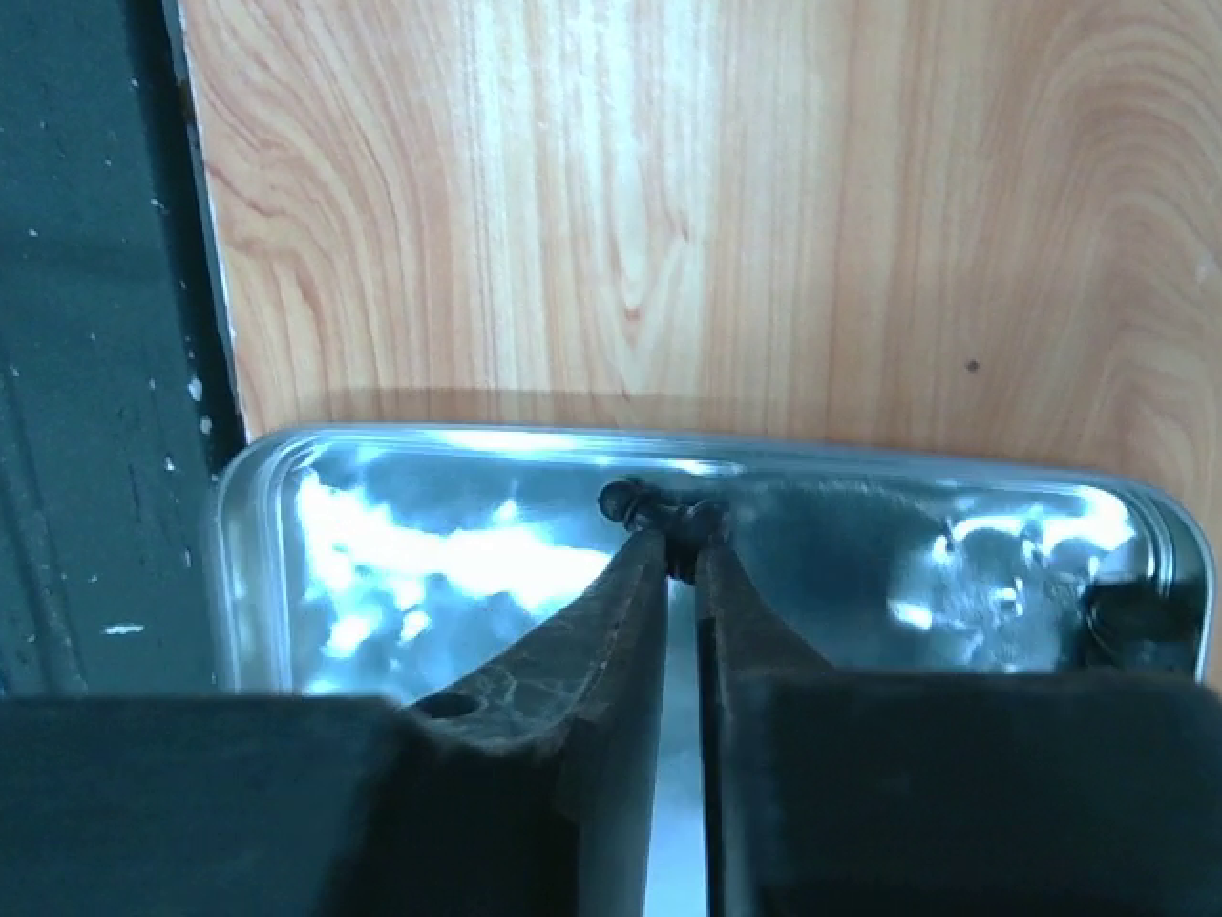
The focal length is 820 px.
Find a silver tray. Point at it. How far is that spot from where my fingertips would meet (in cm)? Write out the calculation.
Where the fingertips would meet: pixel (680, 553), depth ≈ 14.9 cm
Silver tray: pixel (409, 539), depth ≈ 16.2 cm
Forward = object depth - fingertip depth = 16.2 - 14.9 = 1.3 cm
Right of the fingertips ≈ -5.4 cm
Down from the fingertips ≈ -0.1 cm
Distance = sqrt(forward^2 + right^2 + down^2) = sqrt(1.3^2 + (-5.4)^2 + (-0.1)^2) = 5.6 cm
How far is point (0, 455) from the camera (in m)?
0.169
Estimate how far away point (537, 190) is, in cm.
14.8
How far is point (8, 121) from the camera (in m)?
0.151
